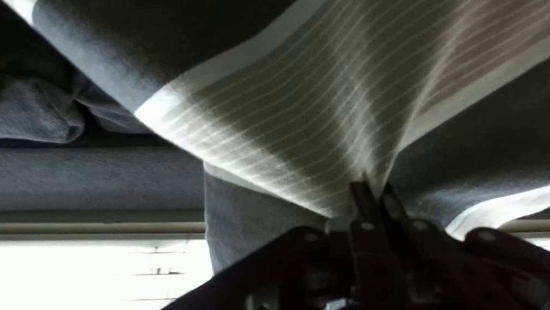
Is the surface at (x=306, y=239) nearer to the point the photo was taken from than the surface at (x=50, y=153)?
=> yes
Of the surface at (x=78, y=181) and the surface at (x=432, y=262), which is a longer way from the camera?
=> surface at (x=78, y=181)
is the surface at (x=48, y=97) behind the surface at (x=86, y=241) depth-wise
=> no
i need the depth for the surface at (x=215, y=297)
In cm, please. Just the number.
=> 9.4
